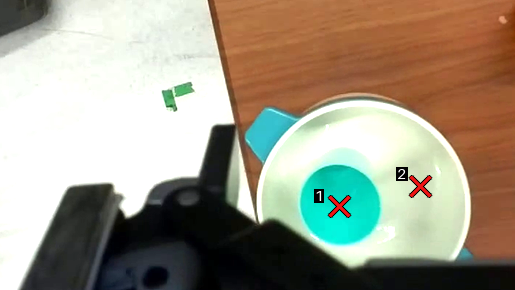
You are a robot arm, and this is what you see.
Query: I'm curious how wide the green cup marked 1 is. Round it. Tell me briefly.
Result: I'd put it at 6cm.
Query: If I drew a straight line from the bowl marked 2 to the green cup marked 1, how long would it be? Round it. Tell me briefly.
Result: About 6cm.
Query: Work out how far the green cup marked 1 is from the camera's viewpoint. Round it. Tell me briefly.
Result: Maybe 37cm.
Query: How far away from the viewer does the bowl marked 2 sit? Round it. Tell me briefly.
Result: The camera is 37cm from the bowl marked 2.
